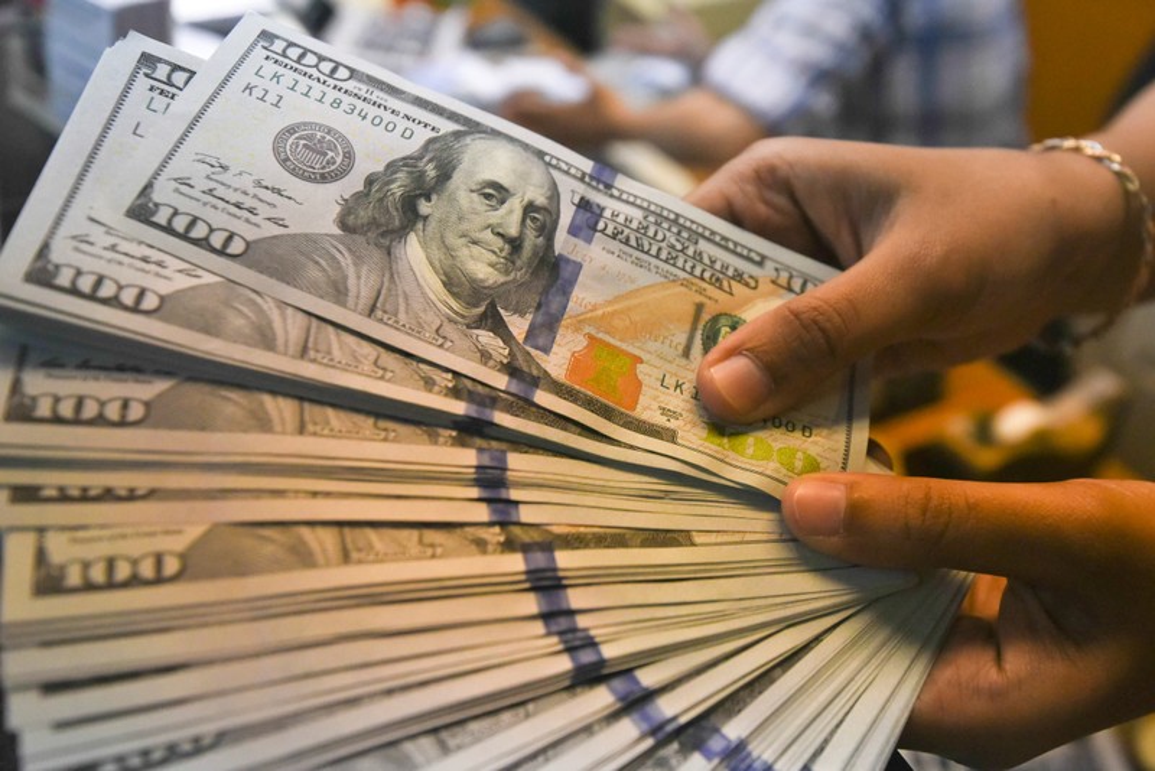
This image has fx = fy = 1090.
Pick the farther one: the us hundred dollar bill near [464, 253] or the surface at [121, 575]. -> the us hundred dollar bill near [464, 253]
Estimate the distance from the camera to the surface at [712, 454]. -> about 7.7 inches
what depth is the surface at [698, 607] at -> about 7.2 inches
